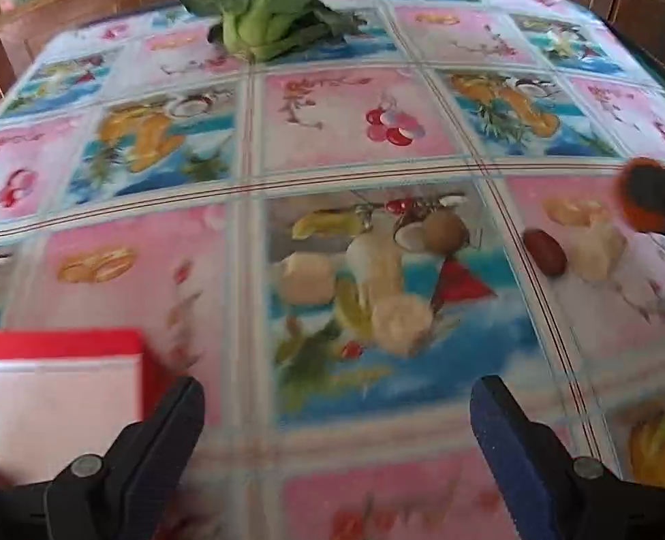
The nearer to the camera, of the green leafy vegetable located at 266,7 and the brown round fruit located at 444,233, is the brown round fruit.
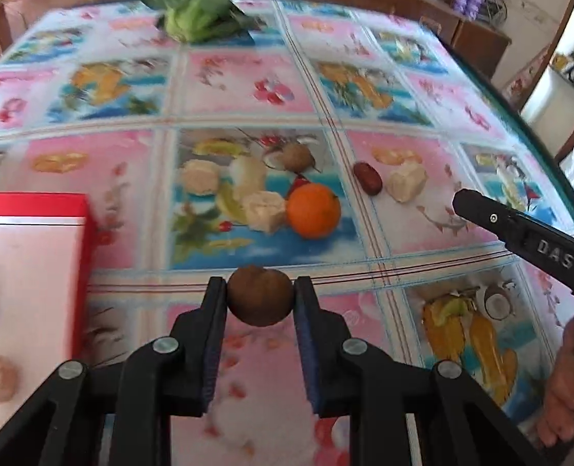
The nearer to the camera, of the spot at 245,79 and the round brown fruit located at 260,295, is the round brown fruit located at 260,295.
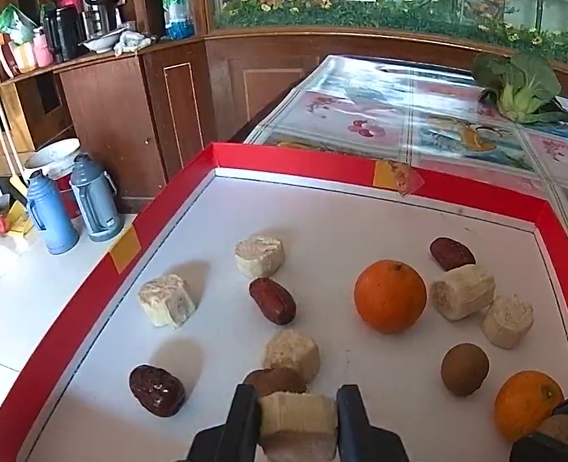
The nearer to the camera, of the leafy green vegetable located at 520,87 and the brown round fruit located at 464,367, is the brown round fruit.
